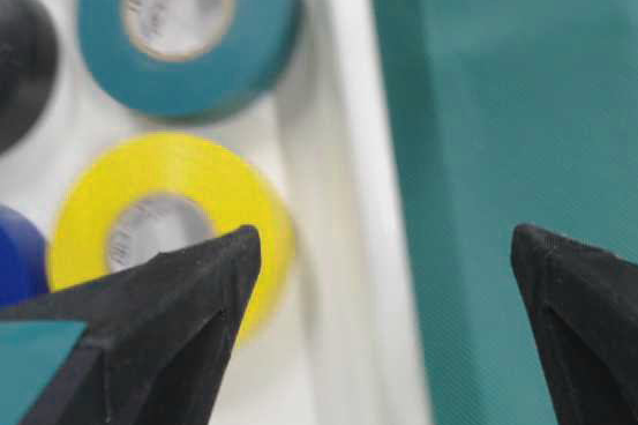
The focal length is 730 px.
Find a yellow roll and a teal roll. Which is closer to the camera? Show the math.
Yellow roll: pixel (165, 168), depth ≈ 22.3 cm
Teal roll: pixel (188, 25), depth ≈ 24.6 cm
Depths: 22.3 < 24.6
Answer: yellow roll
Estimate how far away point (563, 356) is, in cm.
13.6
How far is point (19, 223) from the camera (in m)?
0.244
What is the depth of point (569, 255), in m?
0.135
